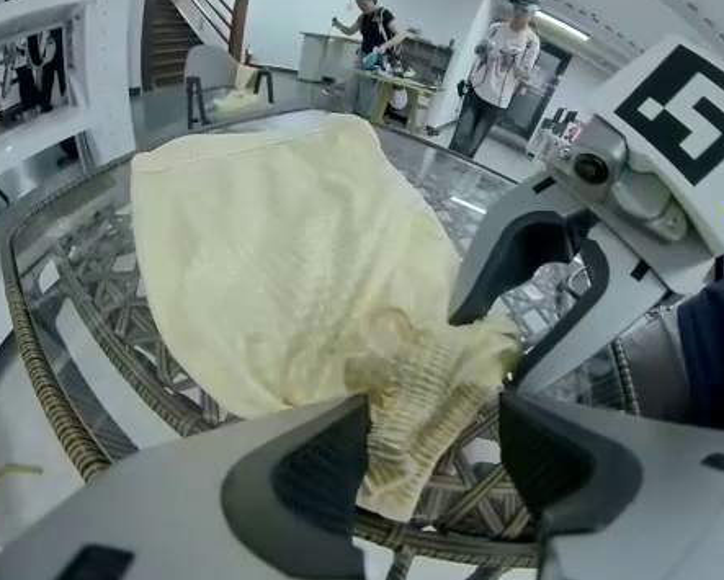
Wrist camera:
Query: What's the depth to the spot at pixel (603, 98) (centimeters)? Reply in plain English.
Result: The camera is separated from the spot at pixel (603, 98) by 6.0 centimeters.
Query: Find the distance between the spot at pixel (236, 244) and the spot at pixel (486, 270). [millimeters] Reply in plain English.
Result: The straight-line distance between the spot at pixel (236, 244) and the spot at pixel (486, 270) is 168 millimeters.
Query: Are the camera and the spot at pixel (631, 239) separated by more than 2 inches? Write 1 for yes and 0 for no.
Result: 1
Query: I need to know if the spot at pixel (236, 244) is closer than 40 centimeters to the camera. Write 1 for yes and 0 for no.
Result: 1
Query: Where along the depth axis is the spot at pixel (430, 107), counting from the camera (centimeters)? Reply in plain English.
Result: The range from the camera to the spot at pixel (430, 107) is 313.5 centimeters.
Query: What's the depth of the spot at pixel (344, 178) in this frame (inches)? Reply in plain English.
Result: The camera is separated from the spot at pixel (344, 178) by 10.0 inches.
